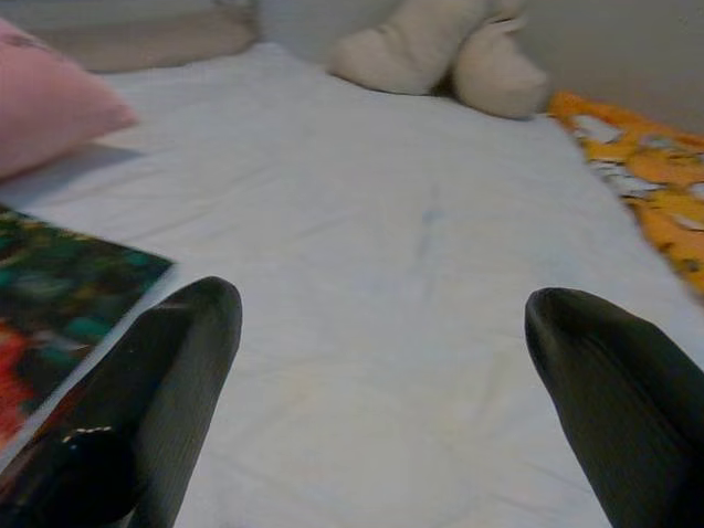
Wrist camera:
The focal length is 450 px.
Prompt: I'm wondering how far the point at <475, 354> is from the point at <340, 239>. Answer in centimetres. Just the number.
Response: 16.3

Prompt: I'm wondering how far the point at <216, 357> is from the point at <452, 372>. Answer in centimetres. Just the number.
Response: 23.2

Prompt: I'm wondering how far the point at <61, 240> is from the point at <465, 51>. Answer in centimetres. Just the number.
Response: 91.0

